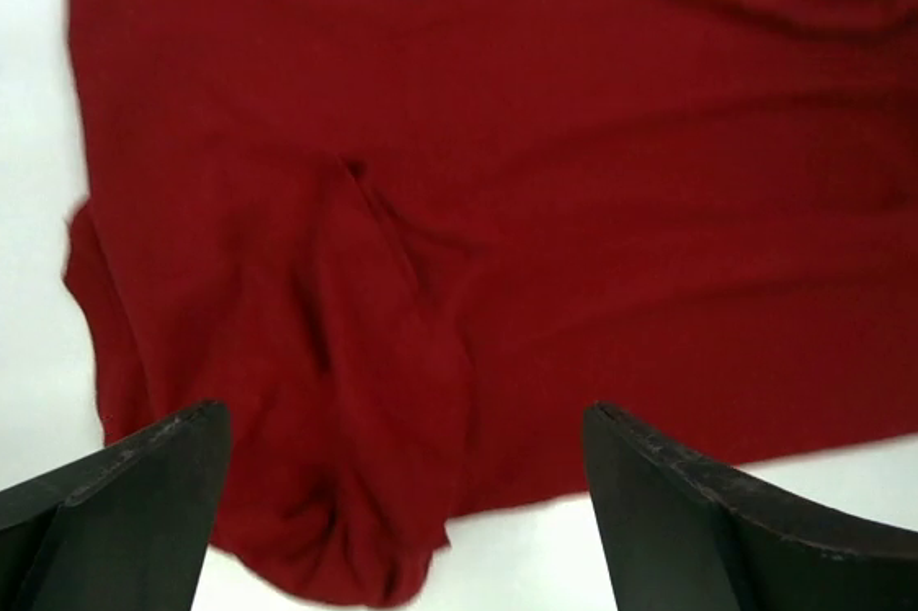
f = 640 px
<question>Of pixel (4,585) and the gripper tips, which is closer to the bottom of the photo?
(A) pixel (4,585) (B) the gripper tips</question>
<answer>A</answer>
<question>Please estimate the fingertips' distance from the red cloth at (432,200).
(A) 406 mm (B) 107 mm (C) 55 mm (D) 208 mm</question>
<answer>D</answer>
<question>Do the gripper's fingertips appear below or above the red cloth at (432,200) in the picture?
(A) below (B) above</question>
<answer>A</answer>
